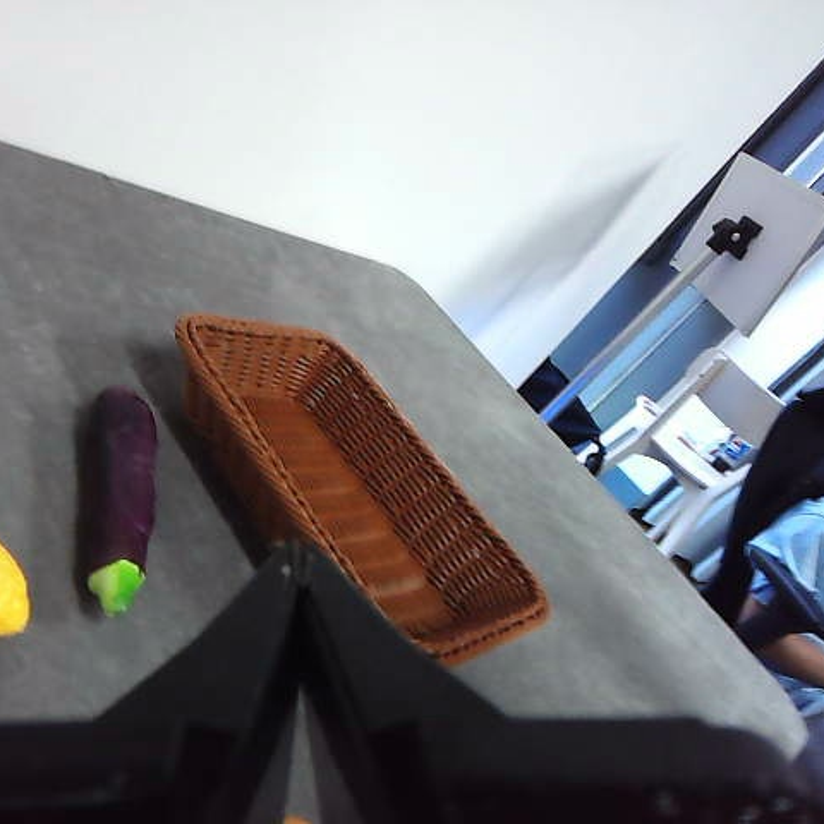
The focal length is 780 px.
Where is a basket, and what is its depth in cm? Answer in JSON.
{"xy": [316, 450], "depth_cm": 63.5}
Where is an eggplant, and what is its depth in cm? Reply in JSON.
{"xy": [119, 438], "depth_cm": 45.2}
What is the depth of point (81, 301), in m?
0.599
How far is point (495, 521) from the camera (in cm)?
73.7
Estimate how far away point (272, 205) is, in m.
0.933
